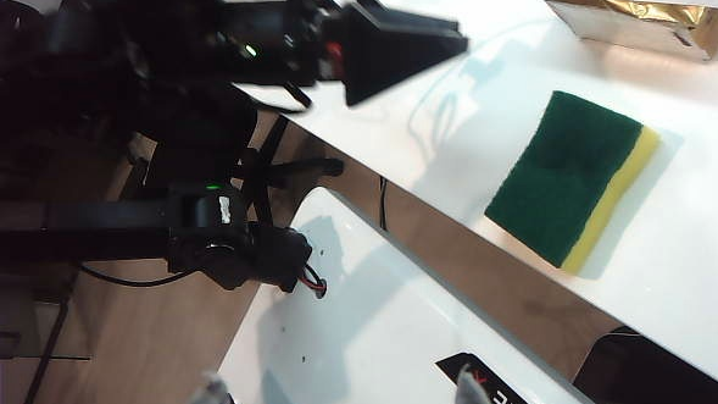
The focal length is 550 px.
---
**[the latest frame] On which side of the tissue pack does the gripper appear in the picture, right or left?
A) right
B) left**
B

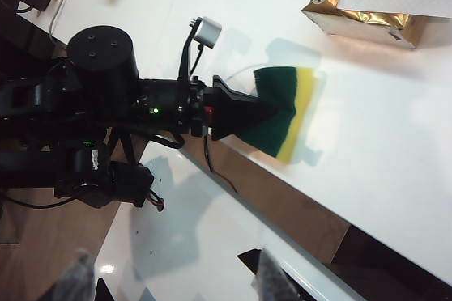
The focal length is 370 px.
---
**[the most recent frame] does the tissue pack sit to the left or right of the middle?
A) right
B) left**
A

